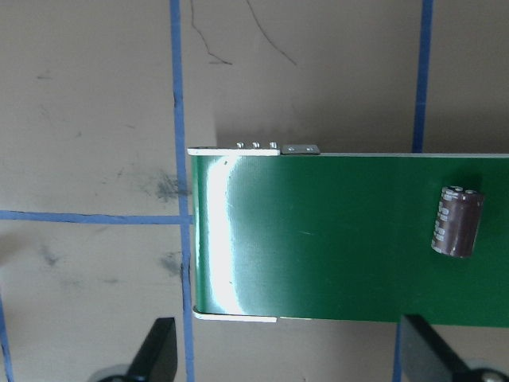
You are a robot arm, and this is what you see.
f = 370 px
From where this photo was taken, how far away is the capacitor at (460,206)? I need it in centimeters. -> 29.2 centimeters.
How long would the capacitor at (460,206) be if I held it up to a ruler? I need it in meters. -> 0.055 meters.
